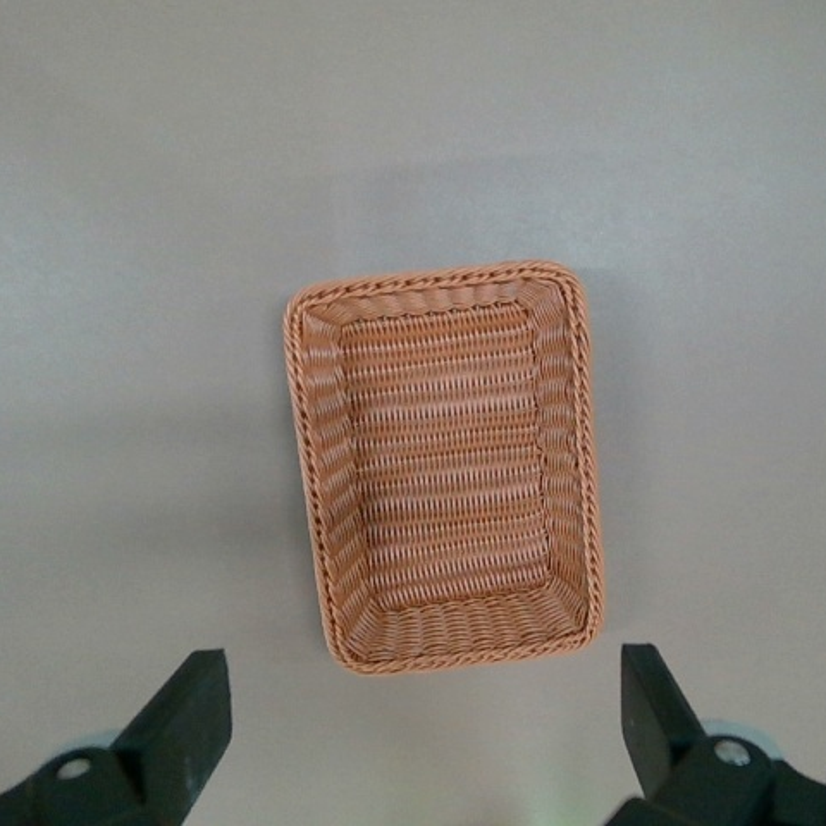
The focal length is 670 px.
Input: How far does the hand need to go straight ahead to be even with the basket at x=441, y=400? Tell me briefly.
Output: 44.6 centimeters along the approach axis.
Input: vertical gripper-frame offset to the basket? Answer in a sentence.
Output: Nudge it 2.2 centimeters up.
